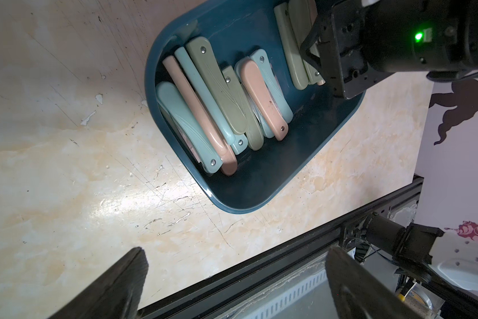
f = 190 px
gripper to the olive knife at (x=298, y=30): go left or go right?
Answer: Right, as far as I can tell.
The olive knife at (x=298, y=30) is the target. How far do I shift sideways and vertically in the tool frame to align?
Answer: The gripper should go 3.1 inches right and 4.2 inches up.
